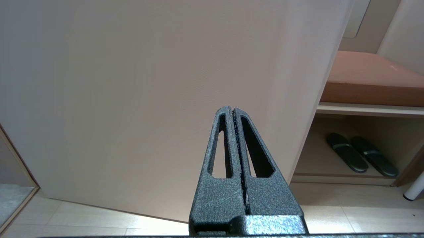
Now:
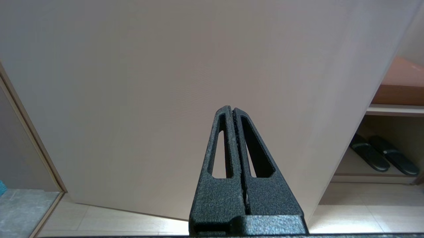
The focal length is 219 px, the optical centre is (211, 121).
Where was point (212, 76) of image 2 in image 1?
[160, 72]
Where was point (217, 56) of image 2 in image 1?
[161, 52]
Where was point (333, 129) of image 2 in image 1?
[284, 126]
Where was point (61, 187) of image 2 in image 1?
[36, 182]
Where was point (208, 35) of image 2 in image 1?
[150, 32]
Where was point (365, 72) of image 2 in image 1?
[307, 68]
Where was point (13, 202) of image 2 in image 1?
out of view
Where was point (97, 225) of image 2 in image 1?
[67, 220]
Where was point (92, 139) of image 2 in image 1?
[56, 135]
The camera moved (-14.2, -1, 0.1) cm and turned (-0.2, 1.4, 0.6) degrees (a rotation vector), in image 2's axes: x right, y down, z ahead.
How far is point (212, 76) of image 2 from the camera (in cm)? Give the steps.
In image 1: (160, 72)
Lens distortion: small
With the camera's turn undone = (160, 72) rotated by (0.2, -1.4, -0.6) degrees = (154, 71)
Shift in x = 154 - 212 = -58 px
Pixels from centre = 154 - 211 = -57 px
Depth = (focal length · move right - pixels from centre · move ahead) / shift = (219 · (-14.2) - (-57) · 0.1) / (-58) = (-3109.8 - (-5.7)) / (-58) = -3104.1 / (-58) = 53.5 cm
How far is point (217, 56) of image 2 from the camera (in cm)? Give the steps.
In image 1: (161, 52)
Lens distortion: small
With the camera's turn undone = (161, 52) rotated by (0.2, -1.4, -0.6) degrees = (155, 51)
Shift in x = 155 - 217 = -62 px
Pixels from centre = 155 - 211 = -56 px
Depth = (focal length · move right - pixels from centre · move ahead) / shift = (219 · (-14.2) - (-56) · 0.1) / (-62) = (-3109.8 - (-5.6)) / (-62) = -3104.2 / (-62) = 50.1 cm
